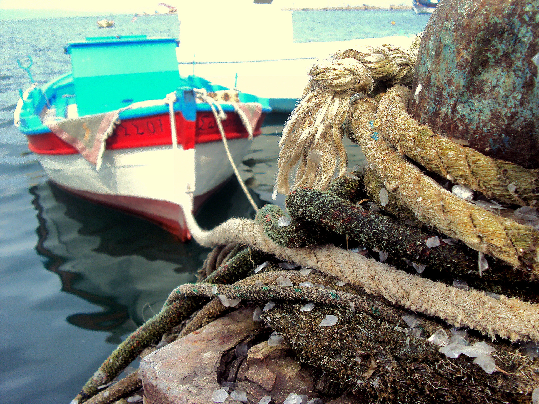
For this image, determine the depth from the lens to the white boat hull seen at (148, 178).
337 cm

